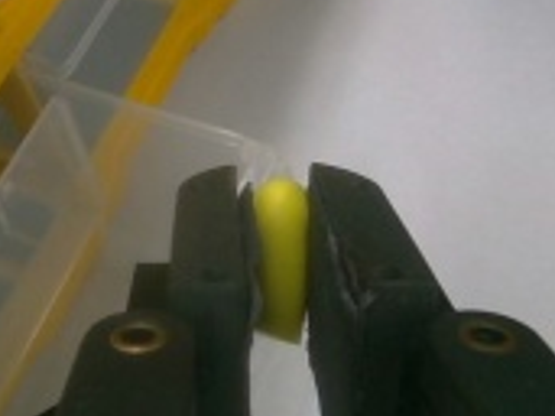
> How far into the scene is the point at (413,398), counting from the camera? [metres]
about 0.077 m
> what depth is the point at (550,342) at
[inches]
about 11.0 in
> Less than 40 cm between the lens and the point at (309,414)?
yes
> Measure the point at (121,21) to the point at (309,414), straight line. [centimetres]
about 17.3 cm
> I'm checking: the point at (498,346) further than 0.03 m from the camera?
yes
